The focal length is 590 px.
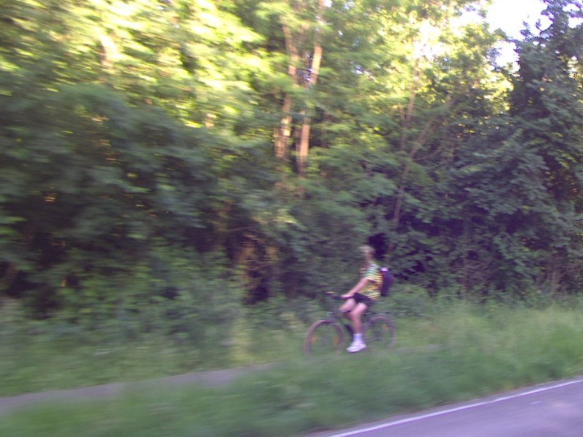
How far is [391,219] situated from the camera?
658 inches

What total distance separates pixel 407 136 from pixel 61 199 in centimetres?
986

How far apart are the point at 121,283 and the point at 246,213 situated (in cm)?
228

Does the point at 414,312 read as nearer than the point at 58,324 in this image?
No

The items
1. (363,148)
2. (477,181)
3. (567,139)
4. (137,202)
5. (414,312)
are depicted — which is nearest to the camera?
(137,202)

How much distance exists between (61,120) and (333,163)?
5519 millimetres

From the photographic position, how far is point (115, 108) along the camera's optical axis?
26.4 feet

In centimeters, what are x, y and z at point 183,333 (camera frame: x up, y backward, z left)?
(-166, -909, 158)

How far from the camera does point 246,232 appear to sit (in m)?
12.5

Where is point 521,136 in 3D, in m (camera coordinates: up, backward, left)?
(2.14, -14.95, -6.13)

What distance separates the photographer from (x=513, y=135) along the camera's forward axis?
1281cm

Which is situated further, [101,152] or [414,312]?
[414,312]

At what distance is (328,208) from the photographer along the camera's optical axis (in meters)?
11.6

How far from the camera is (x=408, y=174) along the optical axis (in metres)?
15.3

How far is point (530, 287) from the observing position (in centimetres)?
1521

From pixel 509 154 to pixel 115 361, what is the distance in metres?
9.47

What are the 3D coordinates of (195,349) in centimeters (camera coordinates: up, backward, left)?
(-188, -899, 139)

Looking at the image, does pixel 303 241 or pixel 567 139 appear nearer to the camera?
pixel 303 241

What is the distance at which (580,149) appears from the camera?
46.0 feet

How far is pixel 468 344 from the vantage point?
25.2ft

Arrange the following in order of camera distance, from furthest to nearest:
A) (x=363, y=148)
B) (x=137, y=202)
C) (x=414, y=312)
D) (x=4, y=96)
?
(x=363, y=148) > (x=414, y=312) > (x=137, y=202) > (x=4, y=96)

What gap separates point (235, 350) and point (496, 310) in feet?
22.9

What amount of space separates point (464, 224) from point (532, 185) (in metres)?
2.43
